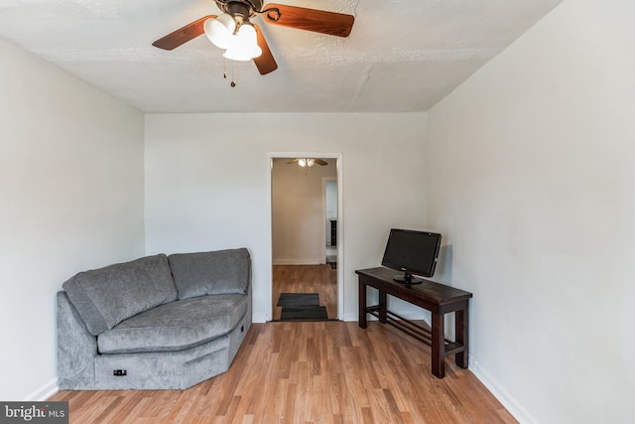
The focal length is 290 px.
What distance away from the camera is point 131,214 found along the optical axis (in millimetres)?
3178

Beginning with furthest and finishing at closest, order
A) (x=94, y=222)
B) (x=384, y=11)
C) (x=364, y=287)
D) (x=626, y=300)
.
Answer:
1. (x=364, y=287)
2. (x=94, y=222)
3. (x=384, y=11)
4. (x=626, y=300)

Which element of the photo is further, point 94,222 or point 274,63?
point 94,222

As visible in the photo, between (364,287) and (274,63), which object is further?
(364,287)

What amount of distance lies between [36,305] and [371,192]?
3105mm

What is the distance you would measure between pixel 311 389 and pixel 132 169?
9.29 ft

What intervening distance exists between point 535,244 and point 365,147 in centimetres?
210

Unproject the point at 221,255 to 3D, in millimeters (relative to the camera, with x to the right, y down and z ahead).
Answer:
(-1031, 470, 3172)

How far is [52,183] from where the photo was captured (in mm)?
2186

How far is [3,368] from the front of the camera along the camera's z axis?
72.4 inches

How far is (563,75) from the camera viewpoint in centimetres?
156

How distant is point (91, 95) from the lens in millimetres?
2596

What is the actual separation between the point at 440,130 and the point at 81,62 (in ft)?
10.5

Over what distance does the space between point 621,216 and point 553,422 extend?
122cm

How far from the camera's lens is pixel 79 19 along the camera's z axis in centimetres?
165

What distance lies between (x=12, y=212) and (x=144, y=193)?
1.54 meters

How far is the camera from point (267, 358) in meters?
2.66

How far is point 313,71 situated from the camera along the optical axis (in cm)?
234

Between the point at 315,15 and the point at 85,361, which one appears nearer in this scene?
the point at 315,15

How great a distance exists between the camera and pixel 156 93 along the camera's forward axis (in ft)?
9.11

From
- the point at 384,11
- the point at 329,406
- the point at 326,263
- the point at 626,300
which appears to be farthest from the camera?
the point at 326,263

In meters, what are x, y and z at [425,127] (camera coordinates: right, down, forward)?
(1.28, -1.00, 3.50)

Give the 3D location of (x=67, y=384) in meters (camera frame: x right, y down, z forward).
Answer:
(-1.85, 1.28, 2.19)
